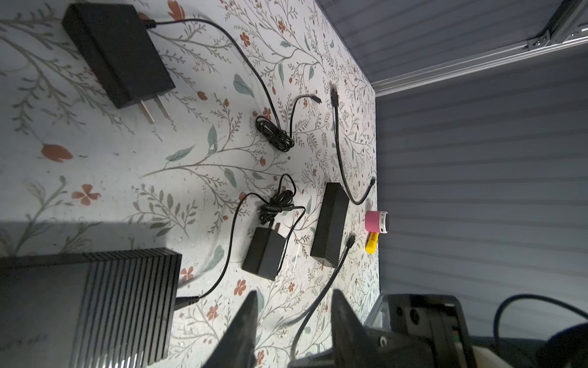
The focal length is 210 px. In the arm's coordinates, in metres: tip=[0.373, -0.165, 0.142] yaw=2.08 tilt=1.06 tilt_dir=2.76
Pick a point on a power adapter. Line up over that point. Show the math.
Power adapter: pixel (105, 28)
Going straight down, the gripper lands at: (180, 269)
Gap right in the image ≈ -0.054 m
Gap up in the image ≈ 0.138 m
Image right, in the arm's axes = (cos(yaw), sin(yaw)) = (cos(2.08), sin(2.08)) = (-0.487, 0.873)
Image up, in the arm's axes = (-sin(yaw), cos(yaw)) = (-0.873, -0.487)
Move = gap right × image right + gap up × image up = -0.054 × (-0.487, 0.873) + 0.138 × (-0.873, -0.487) = (-0.094, -0.114) m
New position = tip + move = (0.373, -0.165) + (-0.094, -0.114) = (0.279, -0.279) m
Distance to move = √((-0.094)² + (-0.114)²) = 0.148 m
Lined up before moving (within 0.02 m)? 0.148 ≥ 0.02, so no
